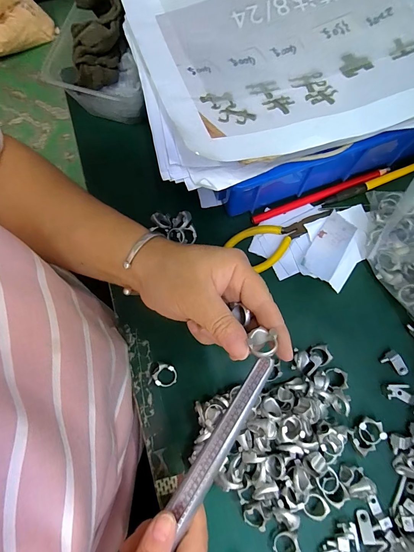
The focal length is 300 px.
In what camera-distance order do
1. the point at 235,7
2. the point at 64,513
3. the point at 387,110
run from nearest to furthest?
the point at 64,513 → the point at 387,110 → the point at 235,7

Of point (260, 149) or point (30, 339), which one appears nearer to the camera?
point (30, 339)

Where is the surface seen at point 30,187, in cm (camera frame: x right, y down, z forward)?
(-13.9, -6.9, 23.9)

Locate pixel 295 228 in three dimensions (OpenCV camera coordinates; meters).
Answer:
(0.093, -0.050, 0.319)

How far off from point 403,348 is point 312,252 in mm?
128

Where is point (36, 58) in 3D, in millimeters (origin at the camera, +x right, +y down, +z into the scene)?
(-760, -970, 1355)

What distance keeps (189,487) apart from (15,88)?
171.9 cm

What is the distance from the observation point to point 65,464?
0.181m

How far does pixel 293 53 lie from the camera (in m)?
0.255

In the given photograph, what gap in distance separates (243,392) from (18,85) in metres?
1.701

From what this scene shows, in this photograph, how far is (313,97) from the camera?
24.4cm

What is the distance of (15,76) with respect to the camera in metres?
1.361

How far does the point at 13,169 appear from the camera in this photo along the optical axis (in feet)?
0.787

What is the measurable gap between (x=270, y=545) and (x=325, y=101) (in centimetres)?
37.3

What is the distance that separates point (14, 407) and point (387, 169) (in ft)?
1.286

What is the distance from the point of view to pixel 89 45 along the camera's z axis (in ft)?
0.991

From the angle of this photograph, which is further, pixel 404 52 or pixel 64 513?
pixel 404 52

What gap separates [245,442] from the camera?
0.863ft

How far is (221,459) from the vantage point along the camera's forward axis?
213 mm

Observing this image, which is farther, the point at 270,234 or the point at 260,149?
the point at 270,234

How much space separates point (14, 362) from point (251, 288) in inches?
5.88

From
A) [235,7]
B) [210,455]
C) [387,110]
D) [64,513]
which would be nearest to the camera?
[64,513]

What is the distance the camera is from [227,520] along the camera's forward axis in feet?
0.880
